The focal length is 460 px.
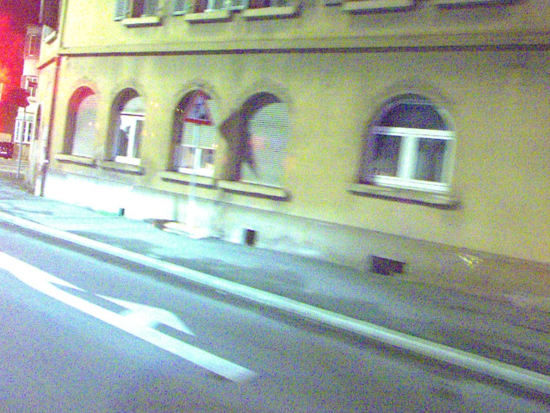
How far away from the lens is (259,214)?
924 cm

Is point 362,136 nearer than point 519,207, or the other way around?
point 519,207

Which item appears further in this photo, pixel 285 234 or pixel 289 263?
pixel 285 234

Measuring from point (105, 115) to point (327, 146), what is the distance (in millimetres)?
6465

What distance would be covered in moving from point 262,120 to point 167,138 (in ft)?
8.32

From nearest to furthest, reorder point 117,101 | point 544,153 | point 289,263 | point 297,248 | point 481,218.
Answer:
point 544,153 → point 481,218 → point 289,263 → point 297,248 → point 117,101

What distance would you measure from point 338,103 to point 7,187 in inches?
490

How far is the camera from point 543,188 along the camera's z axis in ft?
21.0

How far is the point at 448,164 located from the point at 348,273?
2.42 meters

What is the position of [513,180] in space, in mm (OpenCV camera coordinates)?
(3564, -372, 6637)

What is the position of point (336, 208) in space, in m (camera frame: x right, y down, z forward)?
(1.12, 0.04, 8.33)

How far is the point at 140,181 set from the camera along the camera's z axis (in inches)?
446

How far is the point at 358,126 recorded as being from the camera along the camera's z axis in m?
8.08

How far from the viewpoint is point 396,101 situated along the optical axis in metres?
7.92

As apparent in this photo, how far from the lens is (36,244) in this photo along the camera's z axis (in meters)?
7.88

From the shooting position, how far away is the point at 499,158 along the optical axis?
22.1 ft

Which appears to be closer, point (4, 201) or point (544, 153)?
point (544, 153)

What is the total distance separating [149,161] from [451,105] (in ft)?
23.0

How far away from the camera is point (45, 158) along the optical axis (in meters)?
13.4

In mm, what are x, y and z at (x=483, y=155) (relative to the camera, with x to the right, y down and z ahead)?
(3215, -758, 6861)

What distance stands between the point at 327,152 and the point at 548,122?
368 cm

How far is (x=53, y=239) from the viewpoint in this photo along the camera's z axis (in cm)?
862

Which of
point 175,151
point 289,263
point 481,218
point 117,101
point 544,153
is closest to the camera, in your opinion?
point 544,153
